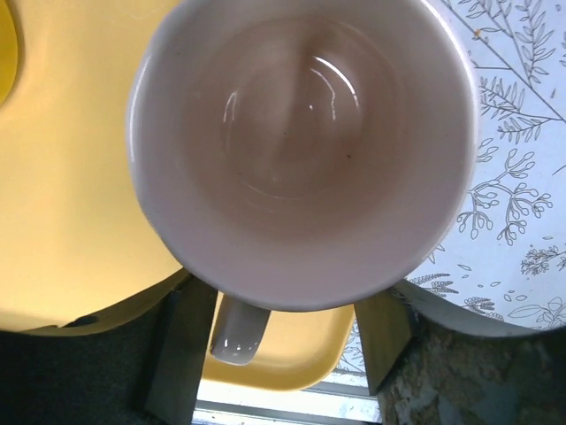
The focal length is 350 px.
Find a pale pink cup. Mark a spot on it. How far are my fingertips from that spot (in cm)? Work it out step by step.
Where the fingertips would meet: at (284, 259), depth ≈ 14.9 cm
Pale pink cup: at (356, 212), depth ≈ 11.1 cm
Forward = object depth - fingertip depth = 11.1 - 14.9 = -3.8 cm
Right of the fingertips ≈ 2.3 cm
Down from the fingertips ≈ -2.0 cm
Straight-line distance = √(forward² + right² + down²) = √((-3.8)² + 2.3² + (-2.0)²) = 4.9 cm
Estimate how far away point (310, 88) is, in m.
0.15
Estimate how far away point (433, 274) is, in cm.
20.2
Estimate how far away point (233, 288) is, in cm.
8.5
